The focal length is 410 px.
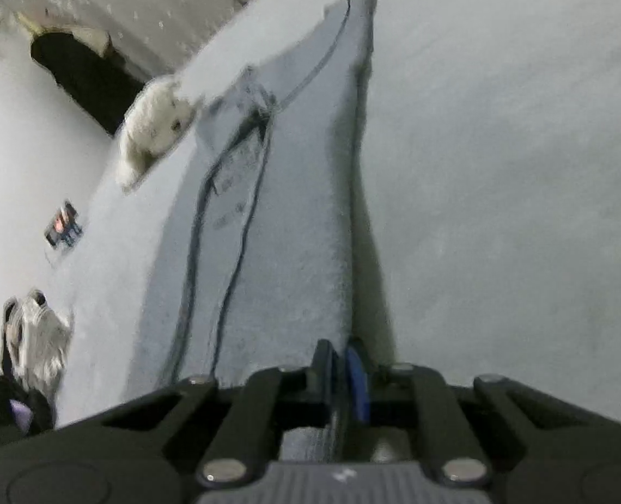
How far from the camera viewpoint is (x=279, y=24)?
0.689 meters

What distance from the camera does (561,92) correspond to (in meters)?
0.157

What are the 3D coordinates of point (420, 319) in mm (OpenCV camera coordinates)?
(44, 28, 158)

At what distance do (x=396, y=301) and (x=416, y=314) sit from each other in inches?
0.52

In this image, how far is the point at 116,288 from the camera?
0.523 m

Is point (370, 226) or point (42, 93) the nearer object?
point (370, 226)

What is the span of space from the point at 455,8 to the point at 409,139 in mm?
153

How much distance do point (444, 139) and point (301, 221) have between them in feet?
0.297

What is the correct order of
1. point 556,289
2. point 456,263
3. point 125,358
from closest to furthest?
point 556,289, point 456,263, point 125,358

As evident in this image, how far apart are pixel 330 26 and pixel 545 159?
342 millimetres

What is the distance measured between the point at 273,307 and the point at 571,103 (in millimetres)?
178

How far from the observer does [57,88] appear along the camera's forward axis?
2271 mm

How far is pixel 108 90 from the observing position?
7.925ft

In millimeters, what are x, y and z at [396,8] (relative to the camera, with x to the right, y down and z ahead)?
(80, -242, 343)

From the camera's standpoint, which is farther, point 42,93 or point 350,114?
point 42,93

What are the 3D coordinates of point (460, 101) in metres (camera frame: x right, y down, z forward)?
(0.083, -0.085, 0.206)

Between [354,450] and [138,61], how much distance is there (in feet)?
9.832

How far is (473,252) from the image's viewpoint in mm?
155

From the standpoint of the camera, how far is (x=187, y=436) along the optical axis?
0.071m

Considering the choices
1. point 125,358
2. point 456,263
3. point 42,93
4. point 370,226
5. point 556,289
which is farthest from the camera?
point 42,93

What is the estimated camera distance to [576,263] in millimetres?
119

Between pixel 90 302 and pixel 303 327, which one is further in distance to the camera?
pixel 90 302

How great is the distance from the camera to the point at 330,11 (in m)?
0.433
